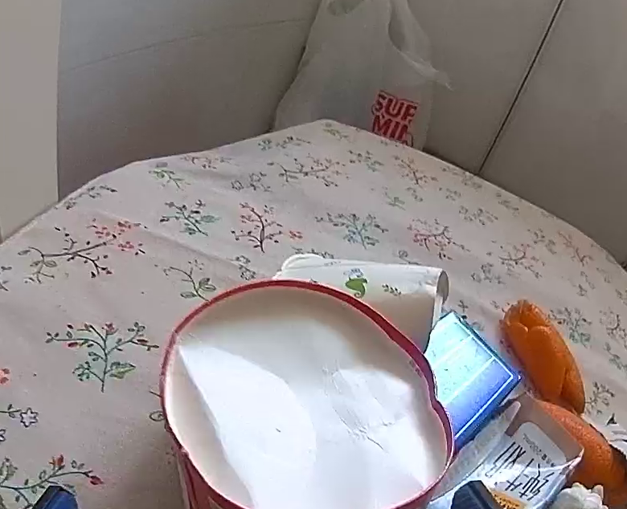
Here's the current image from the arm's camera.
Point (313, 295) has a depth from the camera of 17.7 centimeters.
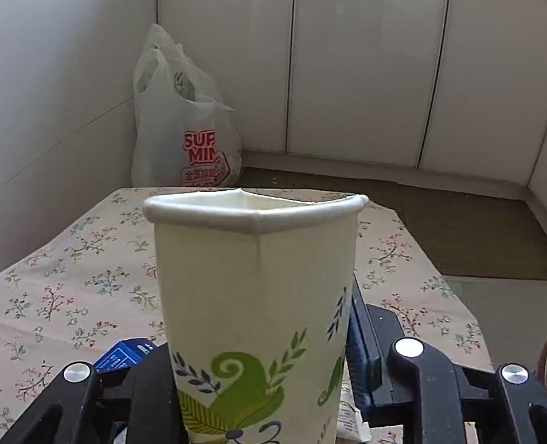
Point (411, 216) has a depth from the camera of 95.1 centimeters.
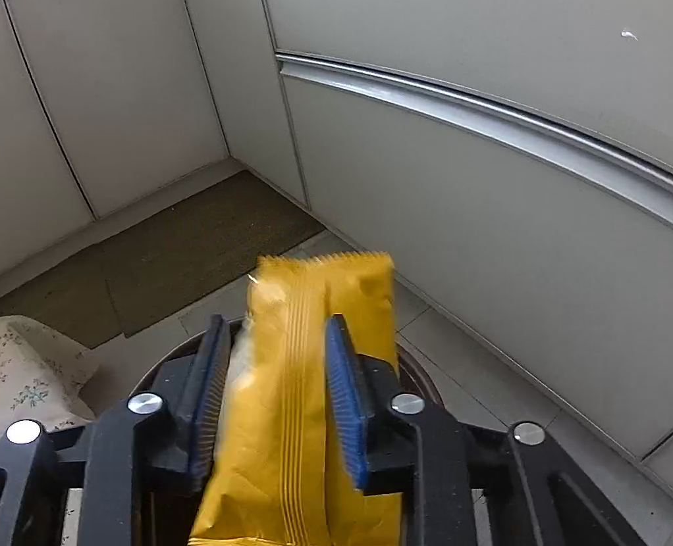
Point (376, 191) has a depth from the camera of 57.9 centimeters.
